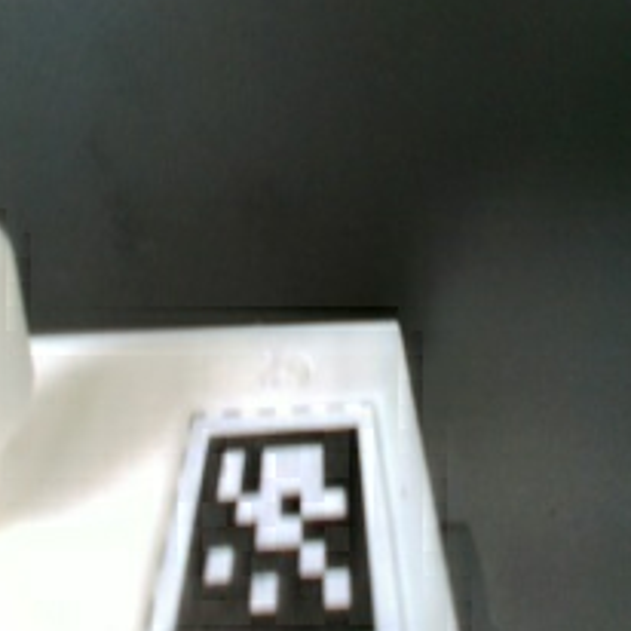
Please report the distance between the lens and the point at (7, 173). Round it.
Answer:
10 centimeters from the camera.
Determine the distance from the point at (574, 384) to the point at (7, 173). Round it.
Answer:
About 12 centimeters apart.
Tell me the distance from the viewpoint to the point at (71, 160). Round it.
Answer:
The camera is 10 centimeters from the point at (71, 160).
Tell me how far it is between the point at (264, 197) and the point at (479, 35). Round it.
Answer:
The distance is about 4 centimeters.
what depth is the point at (479, 35) at
Round it.
Answer:
9 centimeters.
Between the point at (313, 197) and the point at (71, 160), what's the distance? Round it.
Answer:
Estimated: 5 centimeters.
What distance is the point at (264, 197) from the camera at? Round it.
Answer:
I'd estimate 10 centimeters.
What's the distance to the point at (574, 384) from the camera position? Round it.
Answer:
Its depth is about 10 centimeters.
